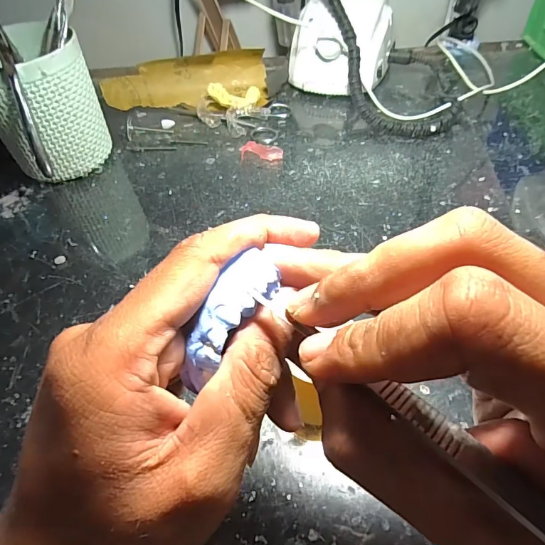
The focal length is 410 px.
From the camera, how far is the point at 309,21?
443mm

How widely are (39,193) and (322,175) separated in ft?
0.870

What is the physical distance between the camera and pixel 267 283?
5.22 inches

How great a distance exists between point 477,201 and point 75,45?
1.182 ft

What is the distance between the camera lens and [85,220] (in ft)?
1.170

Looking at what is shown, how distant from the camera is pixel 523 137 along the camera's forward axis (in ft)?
1.307

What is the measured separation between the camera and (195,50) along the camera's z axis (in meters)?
0.550

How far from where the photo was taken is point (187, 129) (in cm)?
44.0

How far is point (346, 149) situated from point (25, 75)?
10.95 inches

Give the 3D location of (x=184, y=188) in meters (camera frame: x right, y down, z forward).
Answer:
(-0.081, -0.078, 0.379)

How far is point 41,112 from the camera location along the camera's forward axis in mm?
331

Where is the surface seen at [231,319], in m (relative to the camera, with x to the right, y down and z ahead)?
(-0.013, 0.015, 0.128)

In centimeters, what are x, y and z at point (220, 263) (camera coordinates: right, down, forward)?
(-1.7, -0.3, 13.2)

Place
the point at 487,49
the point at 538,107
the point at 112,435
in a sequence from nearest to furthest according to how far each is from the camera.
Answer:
the point at 112,435
the point at 538,107
the point at 487,49

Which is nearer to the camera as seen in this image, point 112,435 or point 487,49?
point 112,435

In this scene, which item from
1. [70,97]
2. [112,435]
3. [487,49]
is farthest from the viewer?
[487,49]

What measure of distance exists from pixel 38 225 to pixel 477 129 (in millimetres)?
426

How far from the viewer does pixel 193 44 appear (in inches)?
21.46

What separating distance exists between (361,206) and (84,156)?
0.258 metres

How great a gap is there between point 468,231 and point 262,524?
0.180m

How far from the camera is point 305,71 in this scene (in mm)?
456

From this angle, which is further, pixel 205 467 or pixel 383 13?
pixel 383 13

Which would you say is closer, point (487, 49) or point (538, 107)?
point (538, 107)
